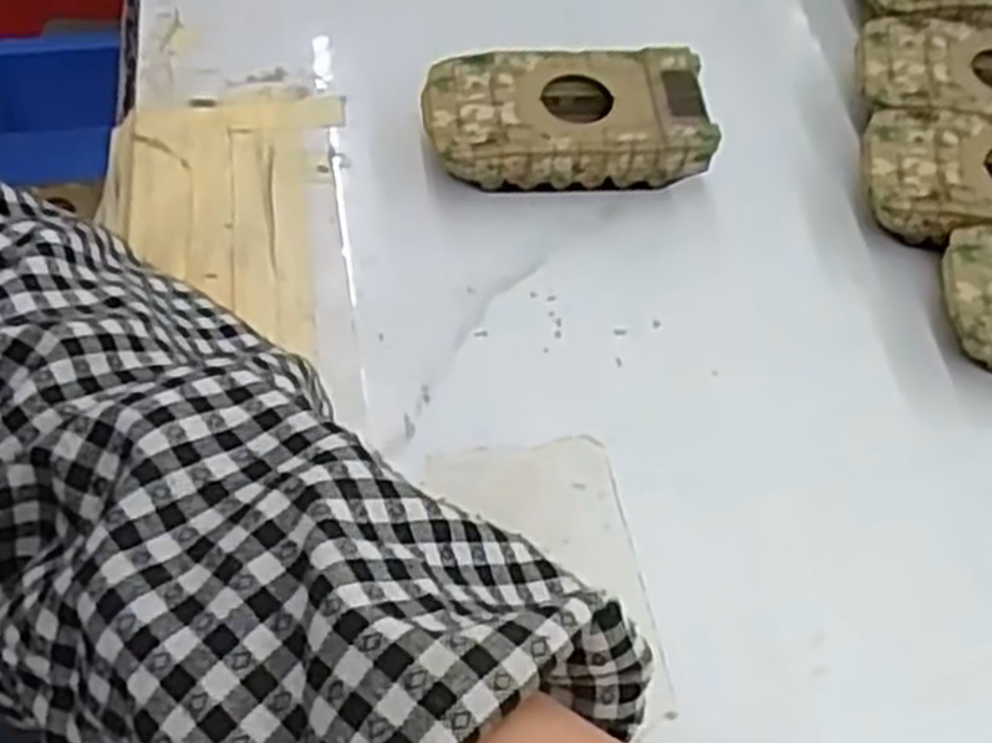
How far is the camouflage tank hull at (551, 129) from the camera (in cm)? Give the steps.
Opposite edges: (424, 135), (717, 125)
Actual size: about 10.4 cm
Size in the image = sqrt((717 - 424)^2 + (135 - 125)^2) = 293 px
Focal length: about 1060 px
Depth = focal length * actual size / size in the image = 1060 * 10.4 / 293 = 37.6 cm
